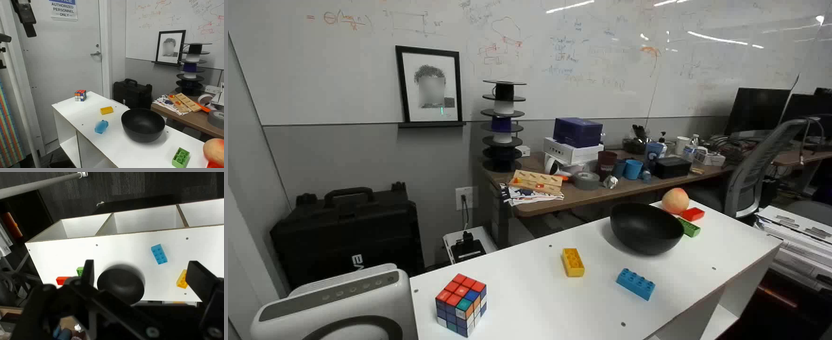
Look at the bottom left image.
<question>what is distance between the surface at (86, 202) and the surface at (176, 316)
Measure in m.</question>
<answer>1.363 m</answer>
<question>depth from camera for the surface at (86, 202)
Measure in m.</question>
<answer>1.352 m</answer>
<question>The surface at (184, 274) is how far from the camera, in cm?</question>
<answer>58.6 cm</answer>
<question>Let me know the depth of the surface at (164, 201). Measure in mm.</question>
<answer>1208 mm</answer>
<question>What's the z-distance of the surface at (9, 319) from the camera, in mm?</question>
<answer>1217 mm</answer>
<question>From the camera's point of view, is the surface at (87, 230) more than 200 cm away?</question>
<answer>no</answer>
